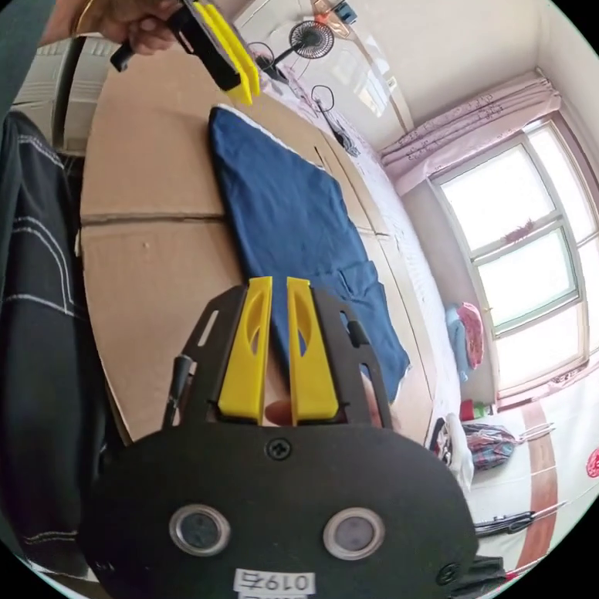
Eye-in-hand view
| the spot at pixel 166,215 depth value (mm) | 366 |
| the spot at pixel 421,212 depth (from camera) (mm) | 3912 |
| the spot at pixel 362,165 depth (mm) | 2169 |
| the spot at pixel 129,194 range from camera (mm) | 312 |
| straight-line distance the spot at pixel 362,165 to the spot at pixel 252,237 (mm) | 2331 |
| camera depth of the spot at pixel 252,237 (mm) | 493 |
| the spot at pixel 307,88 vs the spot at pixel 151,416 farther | spot at pixel 307,88 |
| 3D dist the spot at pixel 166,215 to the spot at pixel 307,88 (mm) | 2428 |
